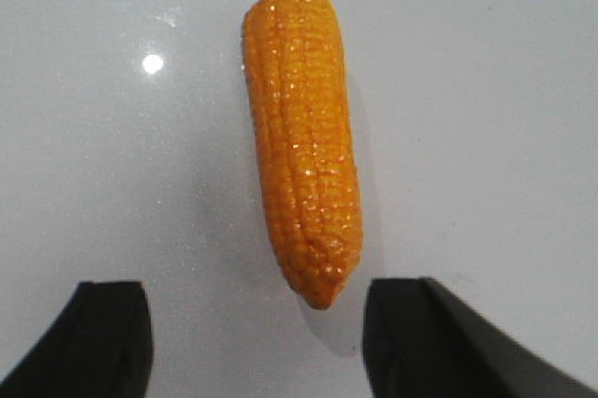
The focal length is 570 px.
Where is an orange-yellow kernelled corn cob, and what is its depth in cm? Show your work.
Location: (306, 141)
Edge pixels: (257, 153), (352, 143)
Span in the image = sqrt((352 - 257)^2 + (153 - 143)^2) = 96 px
Actual span ≈ 3.7 cm
Distance = focal length * actual span / span in the image = 570 * 3.7 / 96 = 22.0 cm
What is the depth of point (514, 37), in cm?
27.2
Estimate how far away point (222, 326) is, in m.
0.241
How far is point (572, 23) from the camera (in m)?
0.272
